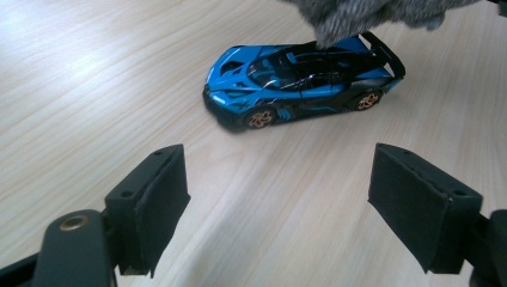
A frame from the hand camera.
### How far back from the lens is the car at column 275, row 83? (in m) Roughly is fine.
0.18 m.

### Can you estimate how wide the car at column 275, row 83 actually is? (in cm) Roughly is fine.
6 cm.

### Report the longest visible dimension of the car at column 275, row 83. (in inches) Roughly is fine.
6 in.

